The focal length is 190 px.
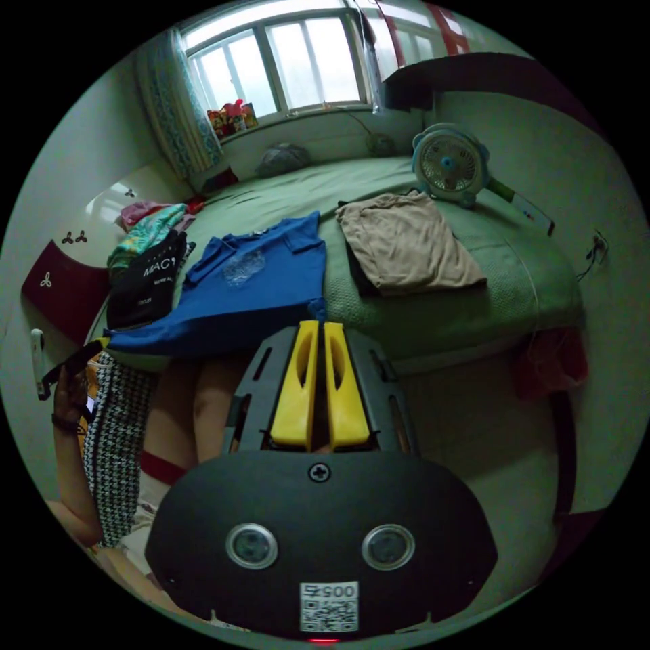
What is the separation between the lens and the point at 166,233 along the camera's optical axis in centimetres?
58.6

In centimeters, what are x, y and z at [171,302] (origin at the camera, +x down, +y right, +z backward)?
(-9.4, -55.9, -54.6)

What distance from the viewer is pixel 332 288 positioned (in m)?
0.427

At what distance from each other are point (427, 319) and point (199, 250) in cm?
91.0

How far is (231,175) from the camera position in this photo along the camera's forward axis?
1.409 meters

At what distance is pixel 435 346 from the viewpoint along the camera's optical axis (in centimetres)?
38.5

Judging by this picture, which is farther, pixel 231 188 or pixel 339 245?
pixel 231 188

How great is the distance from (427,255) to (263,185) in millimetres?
1384

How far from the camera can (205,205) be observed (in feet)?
4.072

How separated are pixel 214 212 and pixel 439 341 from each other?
1465 mm

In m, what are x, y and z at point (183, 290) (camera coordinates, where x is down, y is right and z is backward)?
(-0.135, -0.508, -0.551)

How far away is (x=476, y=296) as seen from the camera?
0.357 m

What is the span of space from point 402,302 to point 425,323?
68 millimetres

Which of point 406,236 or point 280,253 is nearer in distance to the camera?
point 406,236

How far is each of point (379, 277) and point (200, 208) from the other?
1.663 m

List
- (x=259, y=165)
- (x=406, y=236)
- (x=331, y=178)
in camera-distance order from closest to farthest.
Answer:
1. (x=406, y=236)
2. (x=331, y=178)
3. (x=259, y=165)

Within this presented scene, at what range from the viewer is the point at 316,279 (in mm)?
445

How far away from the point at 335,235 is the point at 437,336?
40.7 cm

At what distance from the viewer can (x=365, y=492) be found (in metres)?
0.040

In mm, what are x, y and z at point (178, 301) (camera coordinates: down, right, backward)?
(-97, -522, -545)

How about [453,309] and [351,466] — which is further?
[453,309]

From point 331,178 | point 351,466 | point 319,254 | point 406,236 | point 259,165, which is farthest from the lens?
point 259,165

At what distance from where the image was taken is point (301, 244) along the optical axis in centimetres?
53.7
